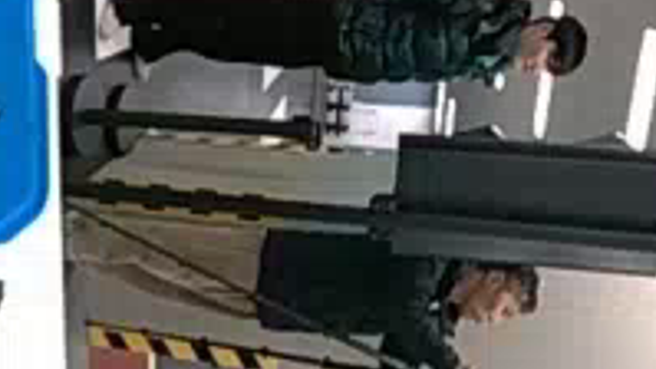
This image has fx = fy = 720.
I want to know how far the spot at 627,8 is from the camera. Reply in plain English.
It's 16.3 ft away.
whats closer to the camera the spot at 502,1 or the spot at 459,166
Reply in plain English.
The spot at 459,166, it seems.
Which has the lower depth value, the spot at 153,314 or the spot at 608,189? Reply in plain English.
Looks like the spot at 608,189.
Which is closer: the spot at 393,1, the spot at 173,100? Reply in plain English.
The closer one is the spot at 393,1.
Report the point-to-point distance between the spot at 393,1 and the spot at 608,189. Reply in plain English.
Best guess: 4.1 ft.
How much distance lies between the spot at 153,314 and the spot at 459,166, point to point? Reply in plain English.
5.0 ft
